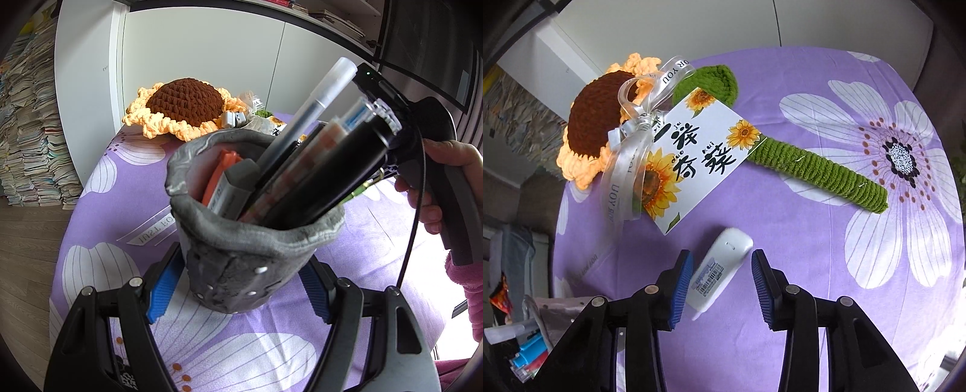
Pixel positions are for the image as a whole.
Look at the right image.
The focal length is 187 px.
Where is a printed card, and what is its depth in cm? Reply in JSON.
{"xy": [694, 157], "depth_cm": 14.2}
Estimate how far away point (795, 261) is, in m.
0.126
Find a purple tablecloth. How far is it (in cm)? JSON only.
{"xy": [800, 241], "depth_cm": 12.9}
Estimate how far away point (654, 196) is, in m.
0.146
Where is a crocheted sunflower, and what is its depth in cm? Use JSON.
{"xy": [594, 123], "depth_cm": 15.8}
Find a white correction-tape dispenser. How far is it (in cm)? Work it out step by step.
Pixel: (719, 273)
Edge pixels: (699, 265), (727, 285)
Size in pixels = √((727 − 699)² + (285 − 265)²) = 34 px
True size ≈ 2.4 cm
Depth = focal length × true size / size in pixels = 187 × 2.4 / 34 = 13.2 cm
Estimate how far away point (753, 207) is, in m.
0.146
